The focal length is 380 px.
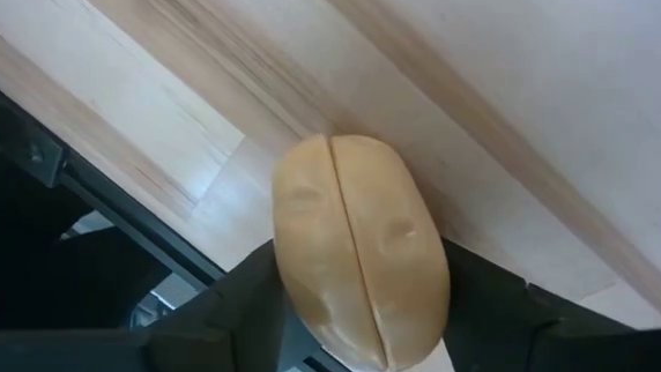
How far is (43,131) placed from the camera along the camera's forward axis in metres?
0.130

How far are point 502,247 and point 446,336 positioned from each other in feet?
0.101

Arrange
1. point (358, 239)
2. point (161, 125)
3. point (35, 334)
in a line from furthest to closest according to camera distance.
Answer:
point (161, 125) → point (358, 239) → point (35, 334)

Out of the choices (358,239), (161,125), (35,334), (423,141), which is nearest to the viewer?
(35,334)

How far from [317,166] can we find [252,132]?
3.6 centimetres

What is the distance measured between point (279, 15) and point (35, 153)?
0.109 meters

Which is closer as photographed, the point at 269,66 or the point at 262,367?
the point at 262,367

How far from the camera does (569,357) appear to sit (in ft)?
0.171

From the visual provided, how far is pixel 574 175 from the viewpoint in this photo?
0.296 feet

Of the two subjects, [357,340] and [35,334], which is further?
[357,340]

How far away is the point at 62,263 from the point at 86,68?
8.4cm

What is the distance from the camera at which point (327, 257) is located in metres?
0.074

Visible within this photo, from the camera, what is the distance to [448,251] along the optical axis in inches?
3.67

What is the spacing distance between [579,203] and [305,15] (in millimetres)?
81

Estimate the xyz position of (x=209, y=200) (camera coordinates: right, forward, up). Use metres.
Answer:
(-0.041, 0.126, -0.005)

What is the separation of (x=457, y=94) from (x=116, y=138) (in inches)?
4.26

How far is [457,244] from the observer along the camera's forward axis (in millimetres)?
99

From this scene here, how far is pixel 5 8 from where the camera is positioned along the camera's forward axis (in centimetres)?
11.2

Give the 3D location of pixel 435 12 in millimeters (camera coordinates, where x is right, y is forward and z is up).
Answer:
(23, 82, 38)

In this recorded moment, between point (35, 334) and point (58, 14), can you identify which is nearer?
point (35, 334)

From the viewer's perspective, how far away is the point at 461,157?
9.6 centimetres

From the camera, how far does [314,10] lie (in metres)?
0.088

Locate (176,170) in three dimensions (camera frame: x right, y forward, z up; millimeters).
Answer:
(-51, 123, 5)
